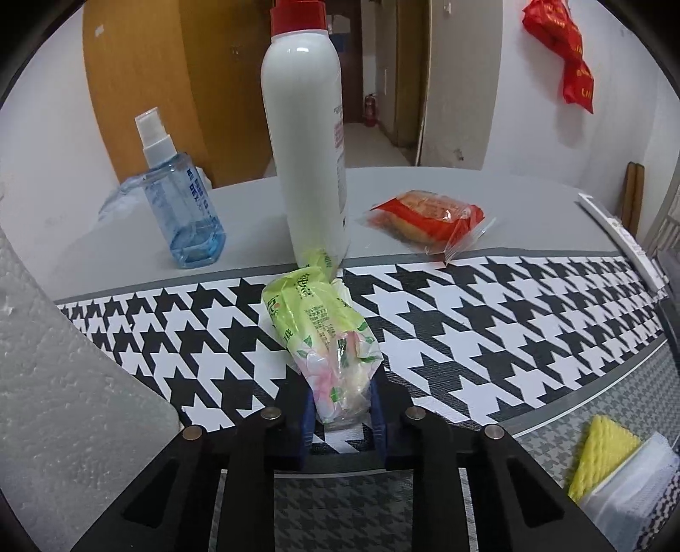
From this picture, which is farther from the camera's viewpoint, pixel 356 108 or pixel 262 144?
pixel 356 108

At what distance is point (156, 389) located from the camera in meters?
0.113

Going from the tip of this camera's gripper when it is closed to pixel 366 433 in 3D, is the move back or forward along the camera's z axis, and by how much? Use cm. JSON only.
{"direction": "back", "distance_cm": 2.8}

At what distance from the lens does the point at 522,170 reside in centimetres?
95.1

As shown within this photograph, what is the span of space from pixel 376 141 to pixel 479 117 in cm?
176.3

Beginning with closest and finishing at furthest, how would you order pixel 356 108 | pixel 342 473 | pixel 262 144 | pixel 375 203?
pixel 342 473, pixel 375 203, pixel 262 144, pixel 356 108

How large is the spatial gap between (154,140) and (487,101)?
1.255 metres

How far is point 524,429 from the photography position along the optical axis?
0.305 ft

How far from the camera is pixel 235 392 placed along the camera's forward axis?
0.115 meters

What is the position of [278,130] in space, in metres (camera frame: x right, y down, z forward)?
(-0.026, -0.066, 0.088)

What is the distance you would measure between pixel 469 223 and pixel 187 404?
0.659 feet

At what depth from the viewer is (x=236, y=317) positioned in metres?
0.143

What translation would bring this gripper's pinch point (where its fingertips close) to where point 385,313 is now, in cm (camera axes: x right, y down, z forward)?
(2.4, -2.5, 1.1)

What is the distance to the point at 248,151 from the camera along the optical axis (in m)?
1.565

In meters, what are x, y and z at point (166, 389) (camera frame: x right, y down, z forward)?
(-0.096, 0.052, 0.113)

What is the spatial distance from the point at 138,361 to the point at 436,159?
1776 millimetres

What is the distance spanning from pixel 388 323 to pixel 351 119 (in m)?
3.674

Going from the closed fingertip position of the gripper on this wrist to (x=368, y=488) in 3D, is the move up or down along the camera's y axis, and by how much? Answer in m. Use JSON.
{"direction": "down", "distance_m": 0.045}

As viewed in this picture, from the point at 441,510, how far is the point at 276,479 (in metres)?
0.076

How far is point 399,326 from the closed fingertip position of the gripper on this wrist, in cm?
3.6

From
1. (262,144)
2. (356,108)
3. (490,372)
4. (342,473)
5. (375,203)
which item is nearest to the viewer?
(342,473)

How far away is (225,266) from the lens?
17.2 cm

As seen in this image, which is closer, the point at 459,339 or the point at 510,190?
the point at 459,339

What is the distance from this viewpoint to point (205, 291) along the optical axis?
158mm

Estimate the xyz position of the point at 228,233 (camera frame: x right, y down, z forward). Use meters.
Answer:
(-0.094, -0.051, 0.198)

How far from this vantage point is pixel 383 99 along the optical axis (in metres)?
2.297

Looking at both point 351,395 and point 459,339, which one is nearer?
point 351,395
